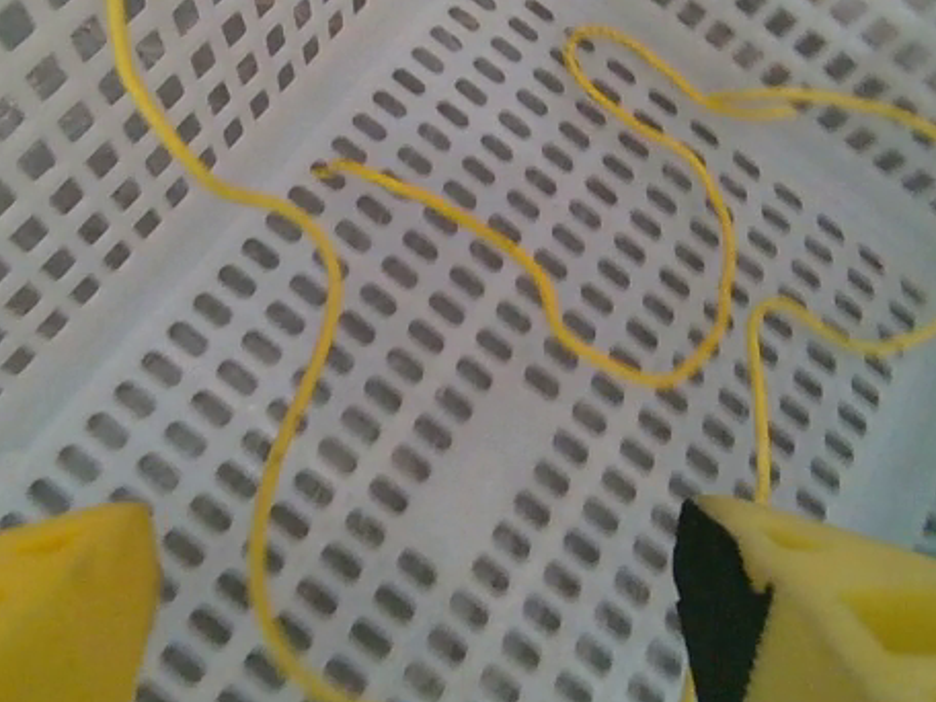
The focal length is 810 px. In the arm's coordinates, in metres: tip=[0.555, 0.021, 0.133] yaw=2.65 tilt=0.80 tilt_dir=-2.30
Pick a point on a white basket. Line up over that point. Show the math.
White basket: at (15, 327)
Where the gripper would land: (310, 526)
Error right in the image ≈ -0.066 m
Error up in the image ≈ 0.041 m
Image right, in the arm's axes = (cos(yaw), sin(yaw)) = (cos(2.65), sin(2.65)) = (-0.882, 0.472)
Image up, in the arm's axes = (-sin(yaw), cos(yaw)) = (-0.472, -0.882)
Move = error right × image right + error up × image up = -0.066 × (-0.882, 0.472) + 0.041 × (-0.472, -0.882) = (0.039, -0.067) m
Target = tip + move = (0.555, 0.021) + (0.039, -0.067) = (0.594, -0.046) m
Length of the move = √(0.039² + (-0.067)²) = 0.078 m
Lined up already (within 0.02 m)? 0.078 ≥ 0.02, so no
